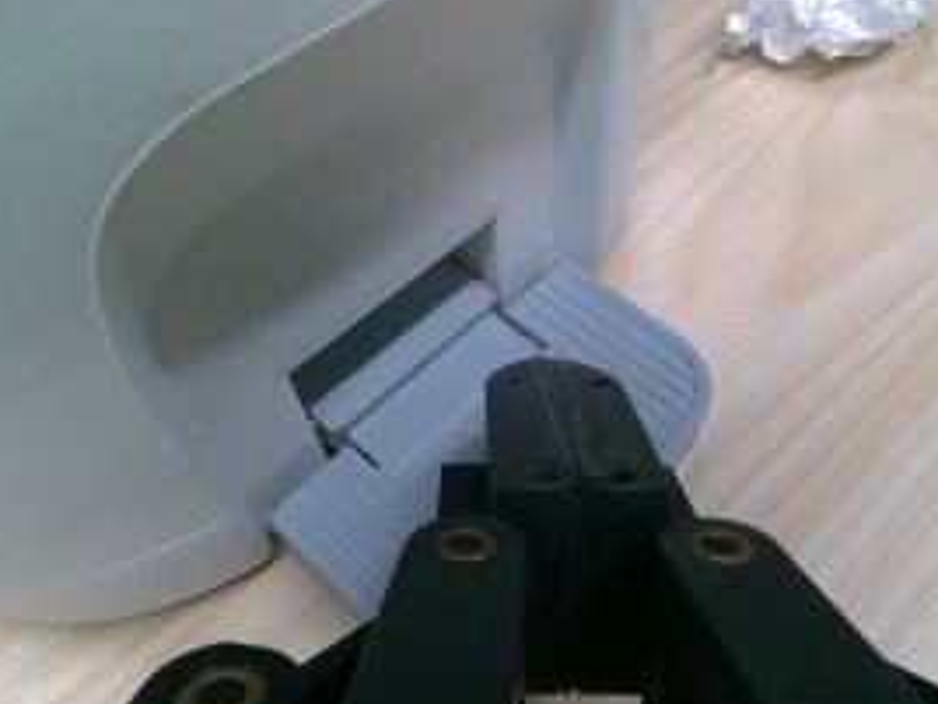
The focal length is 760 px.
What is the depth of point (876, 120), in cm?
17.3
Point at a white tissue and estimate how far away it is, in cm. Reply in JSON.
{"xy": [834, 15], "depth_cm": 17.6}
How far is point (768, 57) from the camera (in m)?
0.192
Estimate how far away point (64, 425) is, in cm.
7.7
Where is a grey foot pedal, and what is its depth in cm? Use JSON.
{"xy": [397, 415], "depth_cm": 12.2}
